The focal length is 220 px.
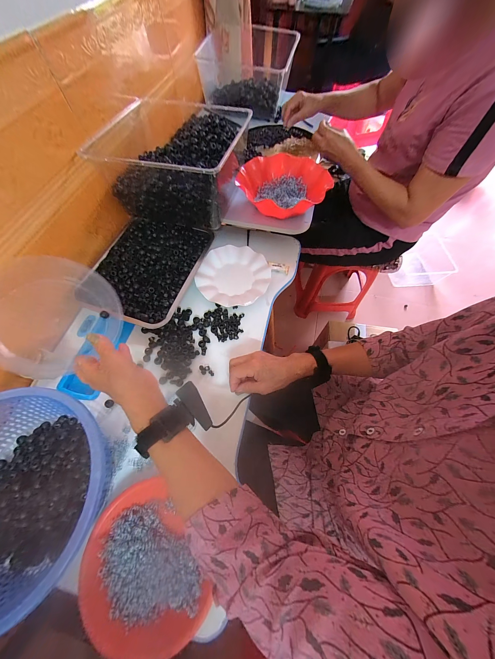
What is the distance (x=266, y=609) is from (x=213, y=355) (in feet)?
1.18

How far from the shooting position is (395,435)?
29.4 cm

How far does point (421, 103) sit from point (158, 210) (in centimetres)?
69.3

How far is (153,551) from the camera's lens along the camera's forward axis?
1.075 ft

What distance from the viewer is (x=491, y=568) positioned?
14.1cm

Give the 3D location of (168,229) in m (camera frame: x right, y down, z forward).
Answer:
(-0.207, -0.262, 0.586)

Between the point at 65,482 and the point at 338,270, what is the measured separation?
3.343ft

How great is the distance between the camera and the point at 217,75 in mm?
755

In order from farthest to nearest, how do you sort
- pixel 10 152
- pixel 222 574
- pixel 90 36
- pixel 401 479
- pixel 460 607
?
pixel 90 36 > pixel 10 152 > pixel 401 479 > pixel 222 574 > pixel 460 607

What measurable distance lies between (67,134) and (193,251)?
1.002 ft

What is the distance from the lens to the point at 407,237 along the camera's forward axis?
2.333ft

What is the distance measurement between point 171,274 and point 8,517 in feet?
1.63

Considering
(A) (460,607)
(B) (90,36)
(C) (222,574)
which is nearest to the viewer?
(A) (460,607)

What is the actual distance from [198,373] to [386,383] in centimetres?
34.7

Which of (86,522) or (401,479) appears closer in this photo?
(401,479)

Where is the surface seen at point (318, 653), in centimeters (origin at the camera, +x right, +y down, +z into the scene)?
(5.0, 22.6, 15.7)

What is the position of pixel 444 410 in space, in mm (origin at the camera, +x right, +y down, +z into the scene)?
(226, 93, 258)

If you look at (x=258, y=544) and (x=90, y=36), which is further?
(x=90, y=36)

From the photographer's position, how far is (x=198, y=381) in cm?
46.3

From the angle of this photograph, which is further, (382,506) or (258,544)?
(382,506)

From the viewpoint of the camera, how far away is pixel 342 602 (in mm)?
161

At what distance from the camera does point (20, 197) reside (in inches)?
15.03

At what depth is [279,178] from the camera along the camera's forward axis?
613 mm
